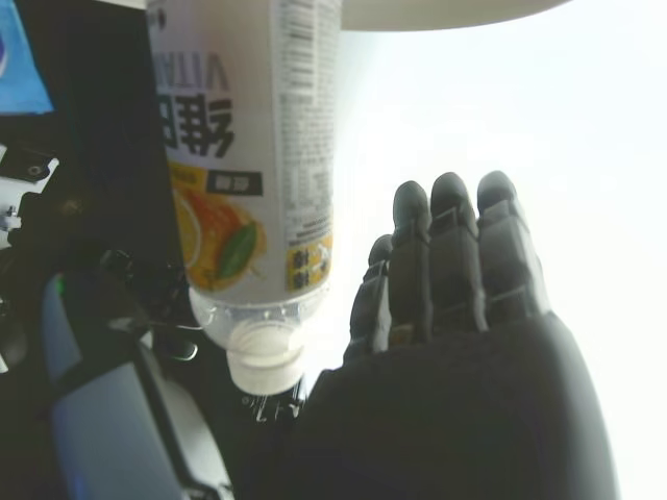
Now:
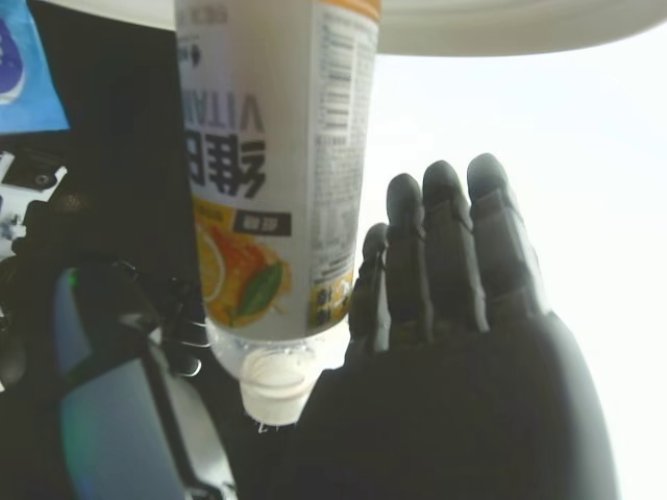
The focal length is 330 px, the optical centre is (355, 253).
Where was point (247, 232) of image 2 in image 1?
[220, 193]
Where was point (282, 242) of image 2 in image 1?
[255, 202]
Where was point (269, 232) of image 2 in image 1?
[241, 192]
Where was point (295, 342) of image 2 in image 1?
[274, 305]
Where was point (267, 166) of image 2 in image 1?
[234, 124]
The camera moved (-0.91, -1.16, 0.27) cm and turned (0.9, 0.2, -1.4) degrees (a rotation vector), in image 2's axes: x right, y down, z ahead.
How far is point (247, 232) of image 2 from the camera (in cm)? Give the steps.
In image 1: (220, 193)
Lens distortion: small
Without the rotation = (220, 193) rotated by (-0.9, -0.2, 1.4) degrees = (220, 195)
Parallax in y = 195 − 232 = -37 px
Pixels from centre = 195 − 253 = -58 px
Depth = (focal length × move down − pixels from centre × move ahead) / parallax = (330 × (-1.16) − (-58) × 0.27) / (-37) = (-382.8 − (-15.66)) / (-37) = -367.14 / (-37) = 9.9 cm
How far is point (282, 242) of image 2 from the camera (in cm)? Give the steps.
In image 1: (255, 202)
Lens distortion: small
Without the rotation = (255, 202) rotated by (-0.9, -0.2, 1.4) degrees = (255, 205)
Parallax in y = 205 − 242 = -37 px
Pixels from centre = 205 − 253 = -48 px
Depth = (focal length × move down − pixels from centre × move ahead) / parallax = (330 × (-1.16) − (-48) × 0.27) / (-37) = (-382.8 − (-12.96)) / (-37) = -369.84 / (-37) = 10.0 cm
